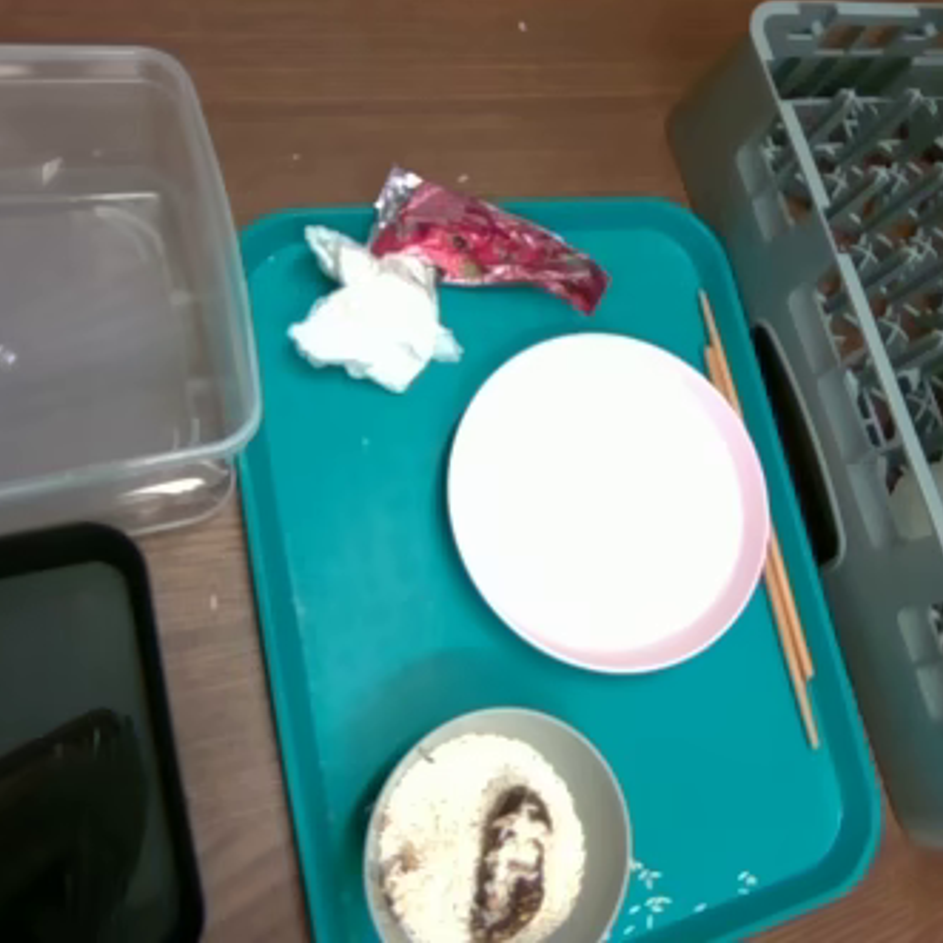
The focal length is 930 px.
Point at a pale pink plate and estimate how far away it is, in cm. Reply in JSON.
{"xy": [605, 462], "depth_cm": 52.4}
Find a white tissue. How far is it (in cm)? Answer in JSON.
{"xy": [371, 331], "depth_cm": 47.1}
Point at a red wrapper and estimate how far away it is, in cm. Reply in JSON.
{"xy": [485, 246], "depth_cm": 51.3}
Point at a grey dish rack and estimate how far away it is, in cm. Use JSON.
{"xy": [915, 143], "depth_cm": 65.7}
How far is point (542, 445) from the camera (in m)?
0.513
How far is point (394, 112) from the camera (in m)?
0.549
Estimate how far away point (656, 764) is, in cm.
48.6
